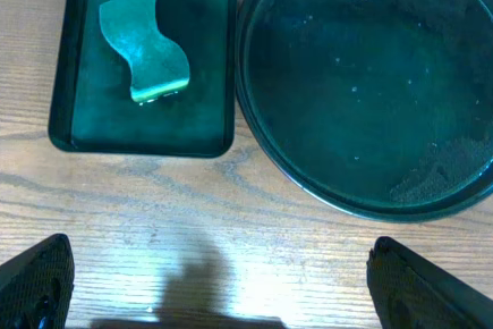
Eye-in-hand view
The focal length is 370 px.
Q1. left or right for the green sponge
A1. Left for the green sponge.

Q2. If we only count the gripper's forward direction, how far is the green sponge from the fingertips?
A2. Something like 31.5 cm.

